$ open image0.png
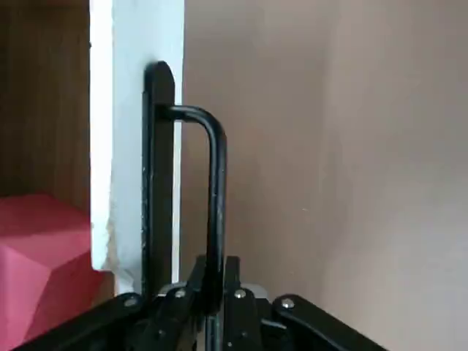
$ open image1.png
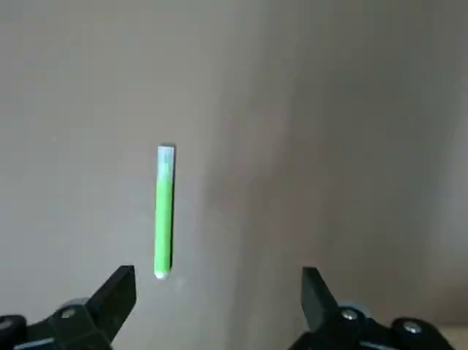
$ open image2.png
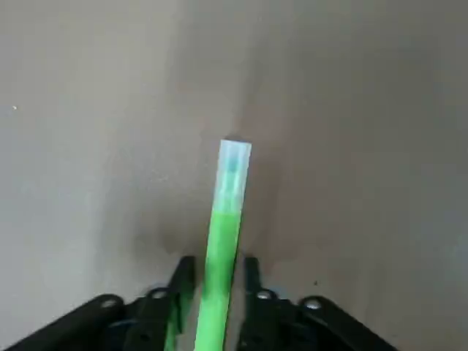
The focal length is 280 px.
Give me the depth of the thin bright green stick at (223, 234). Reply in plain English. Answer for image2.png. Around 5.6 in.
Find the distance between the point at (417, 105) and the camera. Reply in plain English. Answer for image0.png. It's 10.1 in away.
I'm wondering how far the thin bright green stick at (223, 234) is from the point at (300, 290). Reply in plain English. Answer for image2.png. About 2.1 in.
